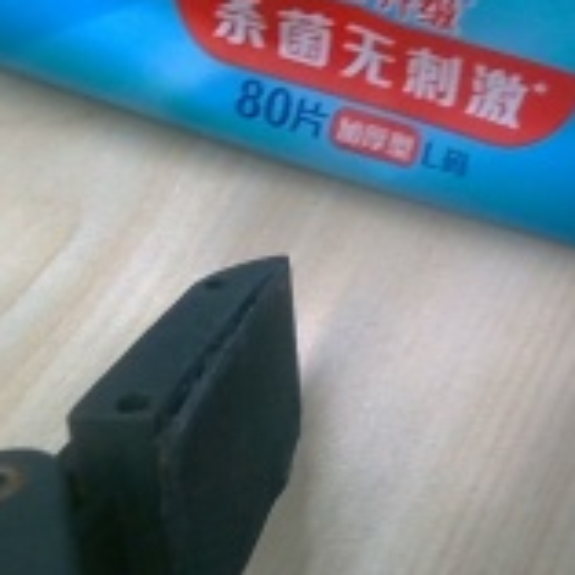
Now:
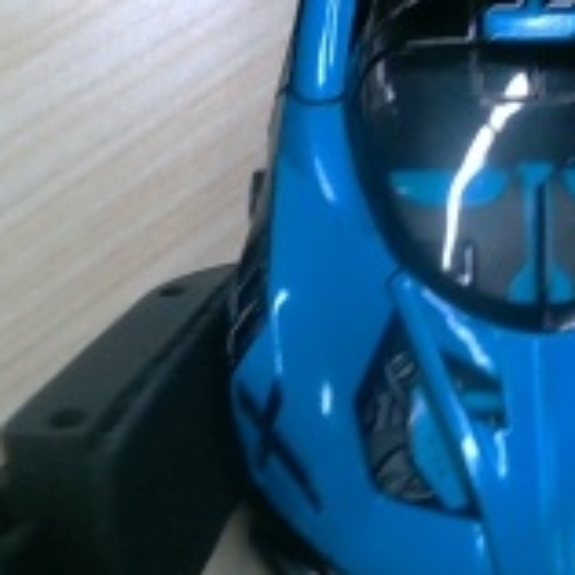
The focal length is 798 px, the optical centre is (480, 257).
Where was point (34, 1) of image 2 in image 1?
out of view
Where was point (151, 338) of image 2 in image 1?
on the gripper
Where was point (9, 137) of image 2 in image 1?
out of view
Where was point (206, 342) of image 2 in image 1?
on the gripper
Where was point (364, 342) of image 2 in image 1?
out of view
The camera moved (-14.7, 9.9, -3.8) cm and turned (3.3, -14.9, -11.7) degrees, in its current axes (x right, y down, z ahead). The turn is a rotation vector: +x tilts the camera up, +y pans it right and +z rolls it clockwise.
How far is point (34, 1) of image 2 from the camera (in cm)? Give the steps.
In image 1: out of view, so can't triangulate
Depth by eye ~ 14.1 cm
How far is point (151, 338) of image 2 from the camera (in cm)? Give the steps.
In image 1: it moves with the camera, so can't triangulate
Depth by eye ~ 7.4 cm
